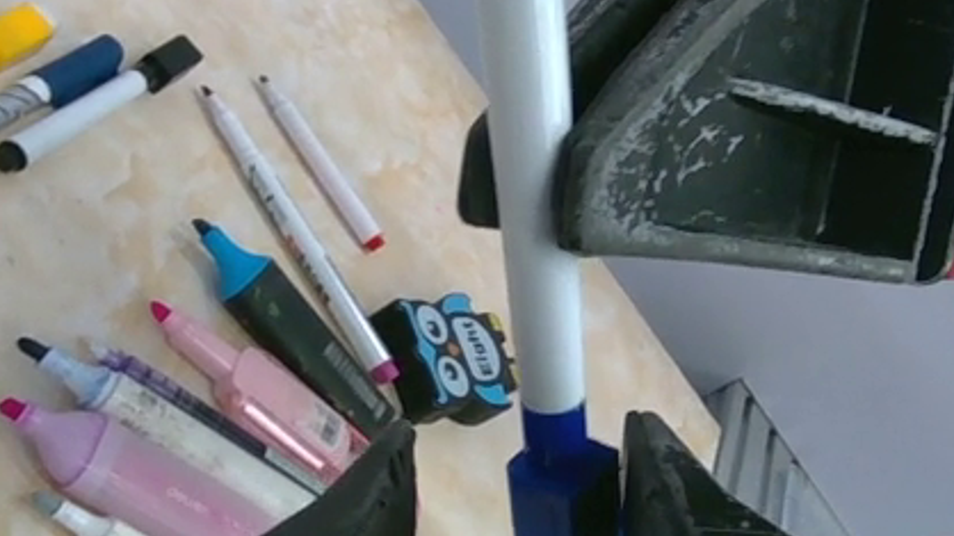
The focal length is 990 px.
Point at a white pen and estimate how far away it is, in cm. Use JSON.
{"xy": [311, 256], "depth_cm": 37.7}
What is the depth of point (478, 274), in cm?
48.5
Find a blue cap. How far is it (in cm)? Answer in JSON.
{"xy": [83, 69], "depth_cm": 32.2}
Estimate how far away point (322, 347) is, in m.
0.348
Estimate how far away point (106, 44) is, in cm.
33.5
